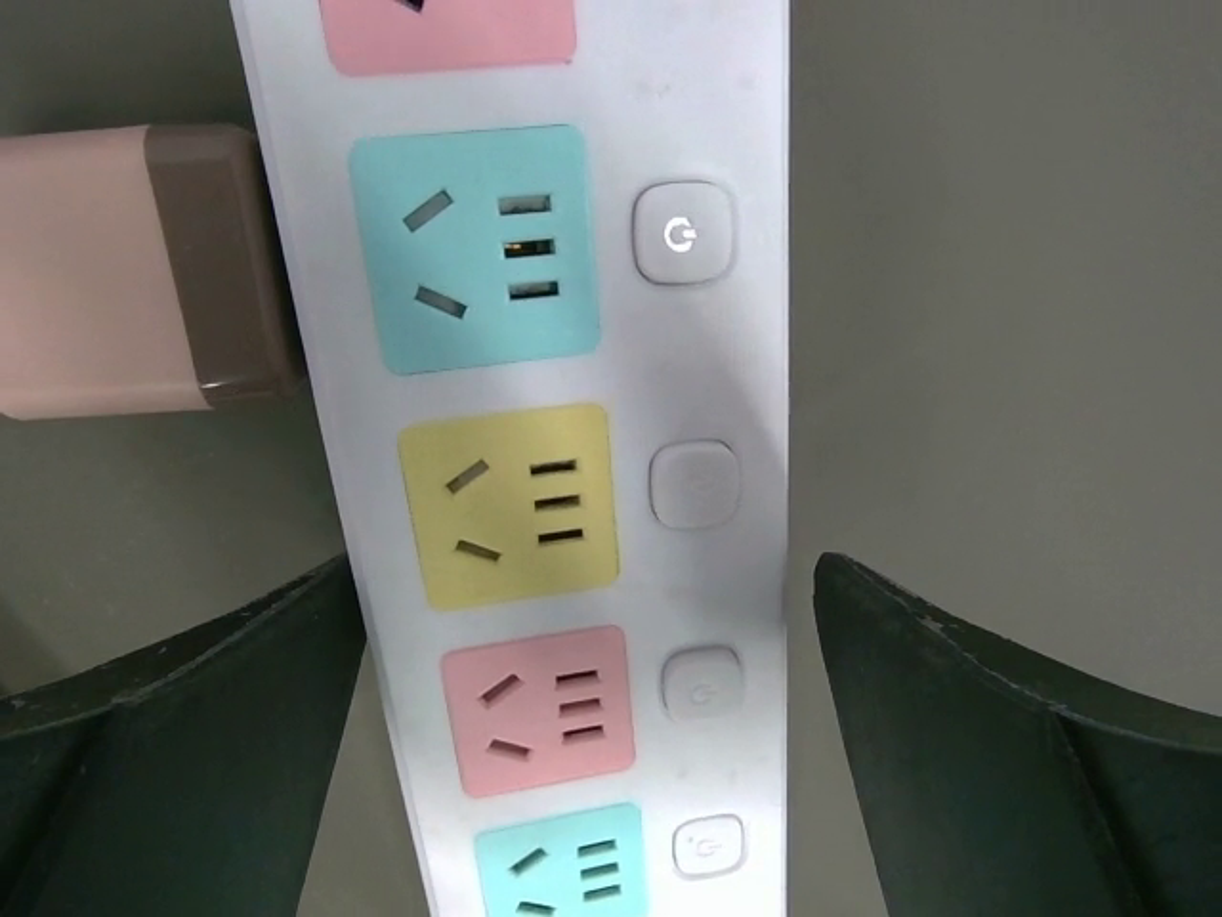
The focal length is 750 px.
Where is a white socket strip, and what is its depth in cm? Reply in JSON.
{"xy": [673, 86], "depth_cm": 11.0}
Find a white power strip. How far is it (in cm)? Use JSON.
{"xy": [531, 191], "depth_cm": 11.1}
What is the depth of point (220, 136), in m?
0.105
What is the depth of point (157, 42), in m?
0.121
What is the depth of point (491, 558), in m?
0.129
